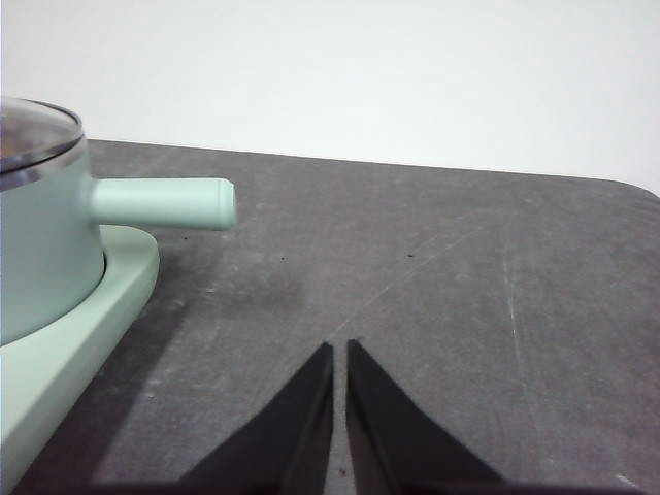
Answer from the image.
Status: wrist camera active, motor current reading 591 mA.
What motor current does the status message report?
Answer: 591 mA
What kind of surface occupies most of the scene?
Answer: A flat, dark grey surface
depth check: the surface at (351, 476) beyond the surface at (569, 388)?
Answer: no
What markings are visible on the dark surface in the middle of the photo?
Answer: Thin, pale scratch-like lines
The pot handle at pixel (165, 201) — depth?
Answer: approximately 26.5cm
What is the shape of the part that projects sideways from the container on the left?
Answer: It is a straight, roughly cylindrical bar.
